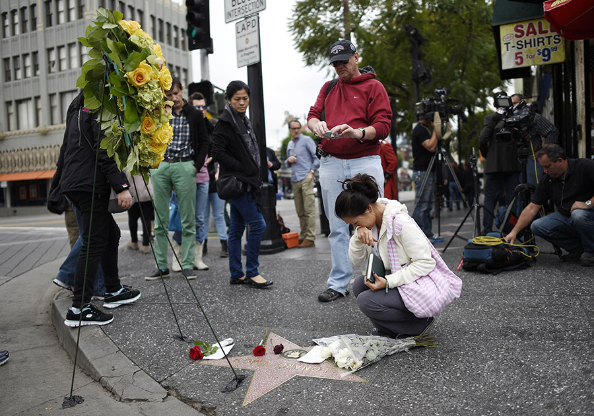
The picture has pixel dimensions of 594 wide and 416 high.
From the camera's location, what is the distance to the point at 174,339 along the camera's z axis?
367 centimetres

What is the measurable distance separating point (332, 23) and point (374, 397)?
13565mm

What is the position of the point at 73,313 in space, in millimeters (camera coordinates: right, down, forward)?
(-1722, 811, 3943)

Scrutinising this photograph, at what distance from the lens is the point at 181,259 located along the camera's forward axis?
19.6 ft

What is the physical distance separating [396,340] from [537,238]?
532 cm

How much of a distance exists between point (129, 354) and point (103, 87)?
1737 millimetres

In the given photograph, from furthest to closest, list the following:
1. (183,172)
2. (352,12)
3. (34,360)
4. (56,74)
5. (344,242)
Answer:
(56,74), (352,12), (183,172), (344,242), (34,360)

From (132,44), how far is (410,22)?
41.4 feet

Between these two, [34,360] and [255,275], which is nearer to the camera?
[34,360]

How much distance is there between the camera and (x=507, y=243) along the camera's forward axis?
17.3 feet

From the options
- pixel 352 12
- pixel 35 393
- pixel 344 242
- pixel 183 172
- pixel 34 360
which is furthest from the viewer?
pixel 352 12

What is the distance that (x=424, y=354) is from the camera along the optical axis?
3.10 meters

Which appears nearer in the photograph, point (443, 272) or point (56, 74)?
point (443, 272)

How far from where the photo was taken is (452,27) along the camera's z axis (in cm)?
1525

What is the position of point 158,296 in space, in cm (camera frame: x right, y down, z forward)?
(-134, 85, 493)

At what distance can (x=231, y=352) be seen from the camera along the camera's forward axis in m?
3.37

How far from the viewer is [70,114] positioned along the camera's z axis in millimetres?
4066

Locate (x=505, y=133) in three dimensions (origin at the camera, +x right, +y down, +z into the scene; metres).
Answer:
(2.44, -0.88, 5.99)

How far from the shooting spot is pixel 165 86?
9.84 feet

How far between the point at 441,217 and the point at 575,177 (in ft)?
25.1

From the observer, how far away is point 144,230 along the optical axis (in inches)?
303

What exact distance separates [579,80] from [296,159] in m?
4.37
